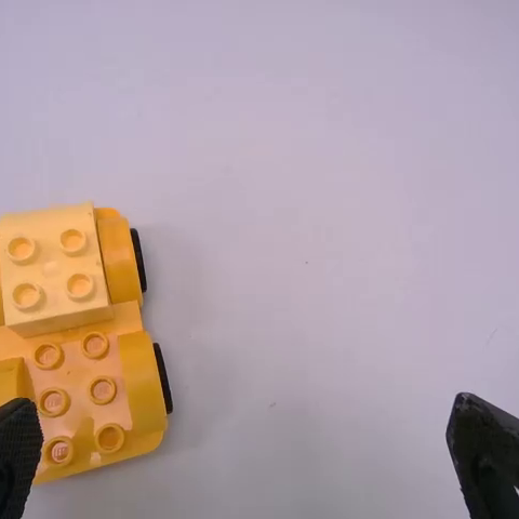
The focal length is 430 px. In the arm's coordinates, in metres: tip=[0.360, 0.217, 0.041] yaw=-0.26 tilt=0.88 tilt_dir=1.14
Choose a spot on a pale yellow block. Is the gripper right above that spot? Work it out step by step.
Pale yellow block: at (50, 256)
Where the gripper would land: (203, 432)
Offset right in the picture ~ -0.057 m
Offset up in the picture ~ 0.052 m
Picture right, in the arm's axes = (cos(yaw), sin(yaw)) = (cos(-0.26), sin(-0.26)) = (0.966, -0.257)
Picture up, in the arm's axes = (-sin(yaw), cos(yaw)) = (0.257, 0.966)
Move = offset right * picture right + offset up * picture up = -0.057 * (0.966, -0.257) + 0.052 * (0.257, 0.966) = (-0.042, 0.065) m
Target = tip + move = (0.360, 0.217) + (-0.042, 0.065) = (0.318, 0.282) m
Distance to move = sqrt((-0.042)**2 + 0.065**2) = 0.077 m
Lined up (within 0.02 m)? 0.077 >= 0.02, so no
